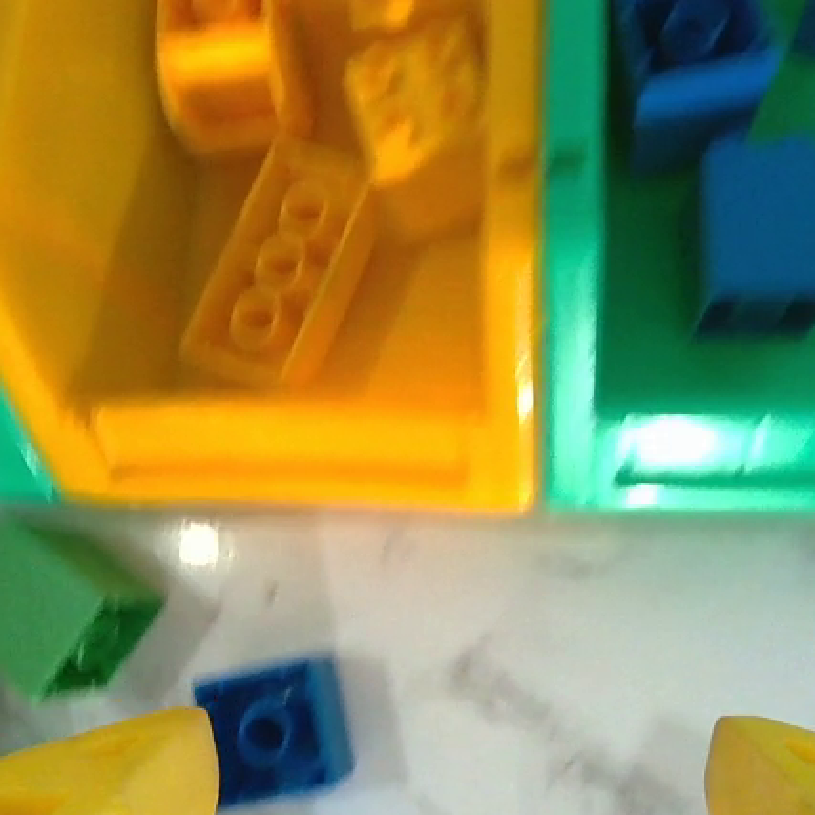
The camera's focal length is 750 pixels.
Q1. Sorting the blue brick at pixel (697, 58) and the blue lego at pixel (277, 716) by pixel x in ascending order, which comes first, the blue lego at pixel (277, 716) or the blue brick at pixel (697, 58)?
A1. the blue lego

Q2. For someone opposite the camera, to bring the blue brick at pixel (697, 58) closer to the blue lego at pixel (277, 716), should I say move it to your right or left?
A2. right

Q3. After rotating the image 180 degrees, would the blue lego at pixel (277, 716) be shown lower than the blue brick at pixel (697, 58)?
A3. no

